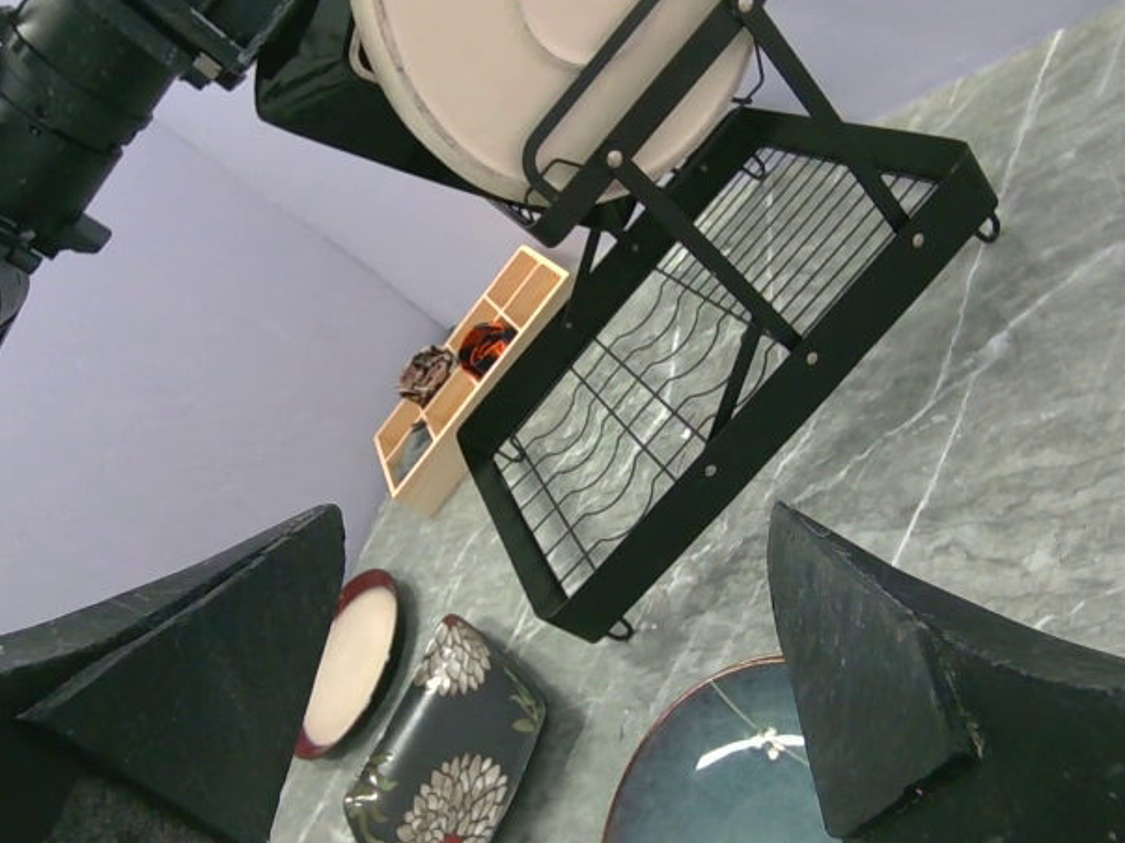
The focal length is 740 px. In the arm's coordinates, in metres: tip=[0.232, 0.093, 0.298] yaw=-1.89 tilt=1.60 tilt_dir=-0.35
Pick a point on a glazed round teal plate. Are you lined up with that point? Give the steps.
Glazed round teal plate: at (715, 802)
Spot straight below the gripper: (1065, 817)
Error right in the image ≈ -0.160 m
Error up in the image ≈ 0.031 m
Image right, in the arm's axes = (cos(yaw), sin(yaw)) = (cos(-1.89), sin(-1.89)) = (-0.314, -0.949)
Image up, in the arm's axes = (-sin(yaw), cos(yaw)) = (0.949, -0.314)
Move = error right × image right + error up × image up = -0.160 × (-0.314, -0.949) + 0.031 × (0.949, -0.314) = (0.080, 0.142) m
New position = tip + move = (0.232, 0.093) + (0.080, 0.142) = (0.312, 0.235) m
Length of the move = √(0.080² + 0.142²) = 0.163 m
Lined up (within 0.02 m)? 0.163 ≥ 0.02, so no
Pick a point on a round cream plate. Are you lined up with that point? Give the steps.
Round cream plate: at (471, 62)
Spot straight below the gripper: (1065, 817)
Error right in the image ≈ -0.039 m
Error up in the image ≈ 0.258 m
Image right, in the arm's axes = (cos(yaw), sin(yaw)) = (cos(-1.89), sin(-1.89)) = (-0.314, -0.949)
Image up, in the arm's axes = (-sin(yaw), cos(yaw)) = (0.949, -0.314)
Move = error right × image right + error up × image up = -0.039 × (-0.314, -0.949) + 0.258 × (0.949, -0.314) = (0.257, -0.044) m
New position = tip + move = (0.232, 0.093) + (0.257, -0.044) = (0.489, 0.049) m
Length of the move = √(0.257² + (-0.044)²) = 0.261 m
Lined up (within 0.02 m)? 0.261 ≥ 0.02, so no
